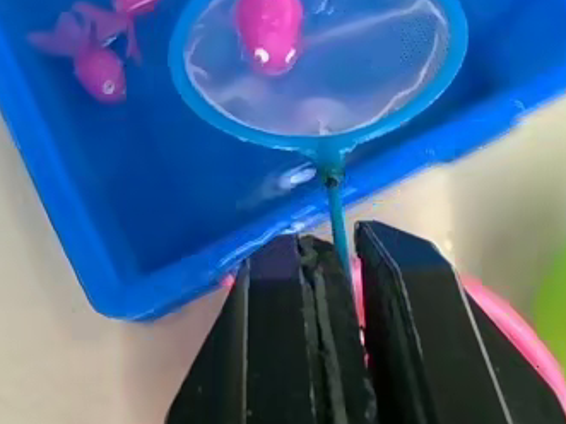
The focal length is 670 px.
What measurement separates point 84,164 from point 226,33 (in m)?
0.084

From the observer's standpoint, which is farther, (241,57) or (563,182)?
(563,182)

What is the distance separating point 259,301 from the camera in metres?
0.072

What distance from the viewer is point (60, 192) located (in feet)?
0.639

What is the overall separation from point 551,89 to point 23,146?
0.161 metres

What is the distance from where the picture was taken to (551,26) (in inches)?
8.70

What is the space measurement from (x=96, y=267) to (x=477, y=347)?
14.4 centimetres

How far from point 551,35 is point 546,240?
80 mm

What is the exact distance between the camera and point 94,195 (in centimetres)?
22.7

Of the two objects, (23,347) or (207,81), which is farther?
(23,347)

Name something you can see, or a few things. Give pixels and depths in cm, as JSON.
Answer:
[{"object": "magenta toy fish", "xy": [259, 4], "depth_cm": 17.9}]

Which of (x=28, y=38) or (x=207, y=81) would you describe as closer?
(x=207, y=81)

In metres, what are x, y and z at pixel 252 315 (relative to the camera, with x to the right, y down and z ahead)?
(-0.003, 0.011, 0.070)

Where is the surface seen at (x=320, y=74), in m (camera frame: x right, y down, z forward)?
(0.010, -0.035, 0.170)

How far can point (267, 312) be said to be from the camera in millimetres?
70

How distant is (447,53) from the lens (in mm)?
169

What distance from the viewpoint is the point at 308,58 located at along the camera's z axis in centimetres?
17.3

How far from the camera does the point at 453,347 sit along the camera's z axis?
6.4cm
